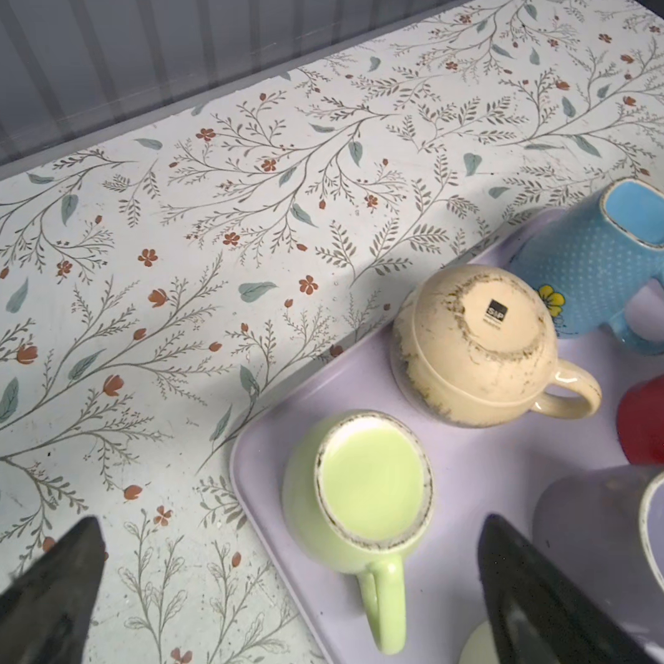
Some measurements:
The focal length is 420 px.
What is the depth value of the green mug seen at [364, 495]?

19.4 centimetres

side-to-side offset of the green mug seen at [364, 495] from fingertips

3.6 centimetres to the right

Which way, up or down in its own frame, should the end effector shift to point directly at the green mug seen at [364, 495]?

down

